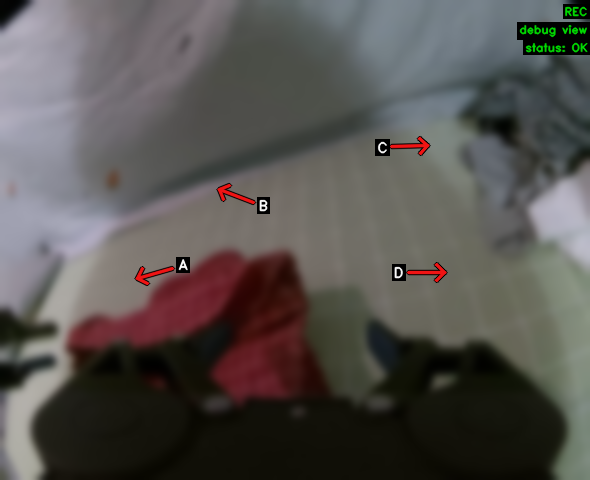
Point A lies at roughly 38cm from the camera.
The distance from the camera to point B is 44cm.
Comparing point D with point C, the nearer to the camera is point D.
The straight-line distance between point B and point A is 20cm.
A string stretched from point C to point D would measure 21cm.
